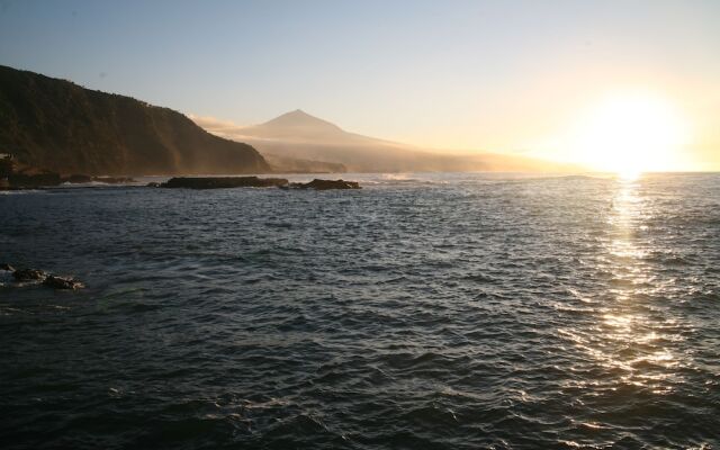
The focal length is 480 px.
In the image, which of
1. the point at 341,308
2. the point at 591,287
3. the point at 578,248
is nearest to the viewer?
the point at 341,308

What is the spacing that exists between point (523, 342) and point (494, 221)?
1508 inches

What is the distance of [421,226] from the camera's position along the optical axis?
48.7 m

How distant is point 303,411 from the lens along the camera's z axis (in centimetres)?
1171

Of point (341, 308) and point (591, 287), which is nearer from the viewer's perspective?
point (341, 308)

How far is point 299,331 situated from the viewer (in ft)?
57.2

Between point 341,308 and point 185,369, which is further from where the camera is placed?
point 341,308

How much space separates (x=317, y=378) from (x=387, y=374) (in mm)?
2017

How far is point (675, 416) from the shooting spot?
37.9 ft

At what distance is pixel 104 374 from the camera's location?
45.2 feet

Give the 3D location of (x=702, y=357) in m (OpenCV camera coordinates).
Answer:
(10.71, 4.13, 14.91)

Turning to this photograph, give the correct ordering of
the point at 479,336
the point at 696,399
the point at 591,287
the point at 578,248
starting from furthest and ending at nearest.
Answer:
the point at 578,248 > the point at 591,287 > the point at 479,336 > the point at 696,399

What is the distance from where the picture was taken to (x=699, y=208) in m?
65.4

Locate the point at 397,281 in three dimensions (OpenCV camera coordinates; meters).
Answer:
(1.98, 2.99, 25.09)

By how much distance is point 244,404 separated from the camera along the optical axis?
1207cm

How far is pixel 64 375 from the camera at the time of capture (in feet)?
44.6

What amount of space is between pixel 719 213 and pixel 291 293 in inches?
2385

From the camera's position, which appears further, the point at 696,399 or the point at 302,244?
the point at 302,244

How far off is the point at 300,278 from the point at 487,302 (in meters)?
10.1

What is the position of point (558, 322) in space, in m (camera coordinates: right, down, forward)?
(7.63, 3.74, 18.33)

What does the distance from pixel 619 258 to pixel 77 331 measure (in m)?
31.0

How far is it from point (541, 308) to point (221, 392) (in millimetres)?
13570

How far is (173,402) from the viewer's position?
12.1m
